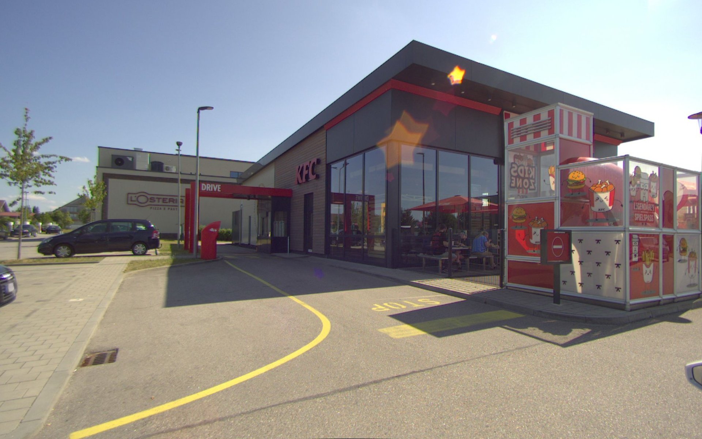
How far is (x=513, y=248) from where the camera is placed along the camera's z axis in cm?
801

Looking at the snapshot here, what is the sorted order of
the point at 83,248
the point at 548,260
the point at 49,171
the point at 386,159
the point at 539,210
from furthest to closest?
the point at 83,248, the point at 49,171, the point at 386,159, the point at 539,210, the point at 548,260

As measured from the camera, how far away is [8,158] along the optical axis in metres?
13.4

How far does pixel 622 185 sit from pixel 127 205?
136ft

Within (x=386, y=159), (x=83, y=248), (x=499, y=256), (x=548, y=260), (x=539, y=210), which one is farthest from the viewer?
(x=83, y=248)

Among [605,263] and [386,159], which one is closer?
[605,263]

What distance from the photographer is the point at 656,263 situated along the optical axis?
6697mm

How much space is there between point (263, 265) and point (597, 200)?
9601 millimetres

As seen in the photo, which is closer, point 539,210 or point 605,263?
point 605,263

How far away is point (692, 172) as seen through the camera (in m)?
7.56

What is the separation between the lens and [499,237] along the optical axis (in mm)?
8213

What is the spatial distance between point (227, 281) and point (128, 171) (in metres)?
35.3

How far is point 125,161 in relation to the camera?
38488mm

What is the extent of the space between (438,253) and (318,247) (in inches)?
284

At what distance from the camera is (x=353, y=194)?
22124mm

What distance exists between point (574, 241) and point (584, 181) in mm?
1187

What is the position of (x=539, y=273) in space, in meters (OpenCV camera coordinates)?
(3.86, 1.01, 7.46)

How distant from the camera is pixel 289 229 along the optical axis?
20183mm

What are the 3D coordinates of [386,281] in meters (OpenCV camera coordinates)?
(0.82, 1.44, 9.08)

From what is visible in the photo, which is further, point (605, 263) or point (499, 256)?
point (499, 256)

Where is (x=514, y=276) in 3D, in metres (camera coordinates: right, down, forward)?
(3.56, 1.16, 7.96)

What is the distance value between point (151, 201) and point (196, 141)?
1109 inches

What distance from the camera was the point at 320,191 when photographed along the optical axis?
1643 cm
